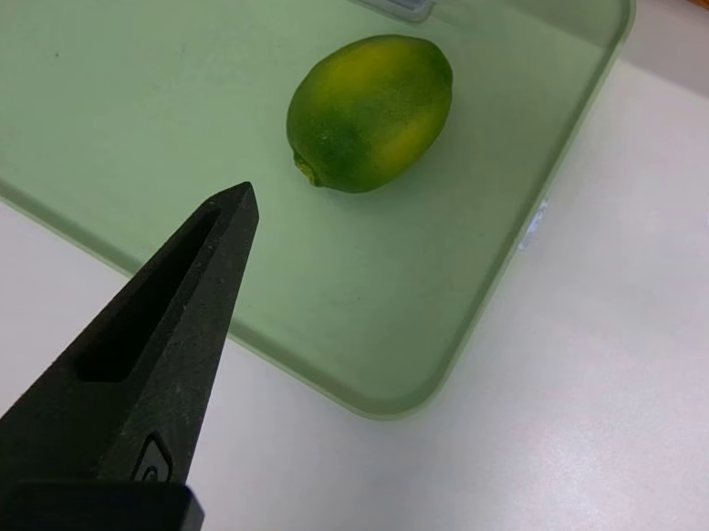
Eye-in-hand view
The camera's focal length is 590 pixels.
The pale green tray has a depth from the camera of 34.5 centimeters.
The real-world width of the lime is close to 8.7 centimeters.
The distance from the pale green tray seen at x=103, y=52 to the lime seen at x=371, y=99 is 19.1 centimeters.
